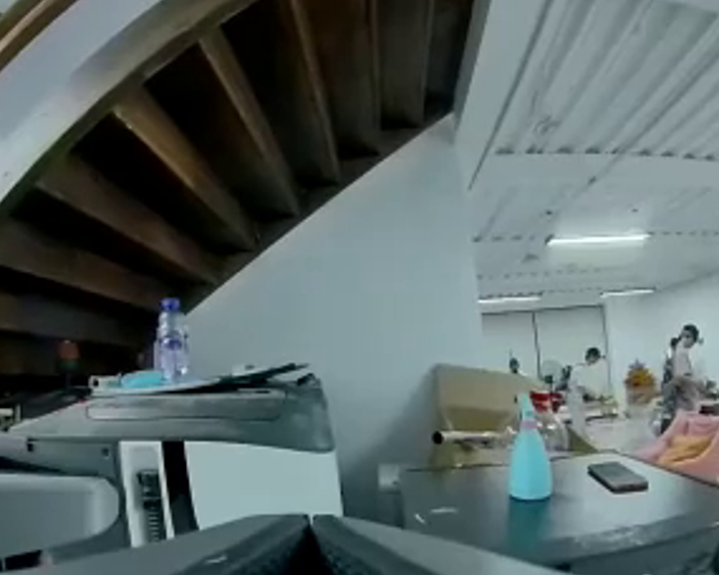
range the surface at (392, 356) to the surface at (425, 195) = 0.9 m.
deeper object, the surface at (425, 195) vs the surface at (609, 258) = The surface at (609, 258).
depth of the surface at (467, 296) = 2.0 m.
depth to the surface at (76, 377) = 1.3 m.
